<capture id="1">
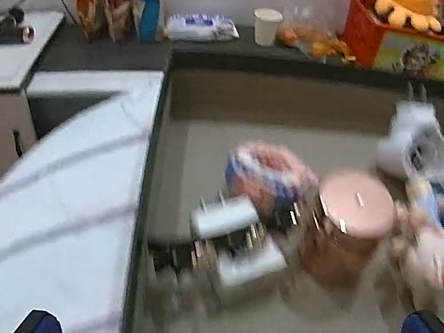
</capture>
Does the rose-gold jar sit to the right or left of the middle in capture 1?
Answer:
Right
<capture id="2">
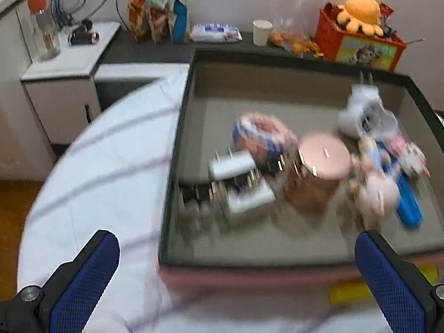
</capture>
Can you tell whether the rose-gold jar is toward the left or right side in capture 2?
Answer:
Right
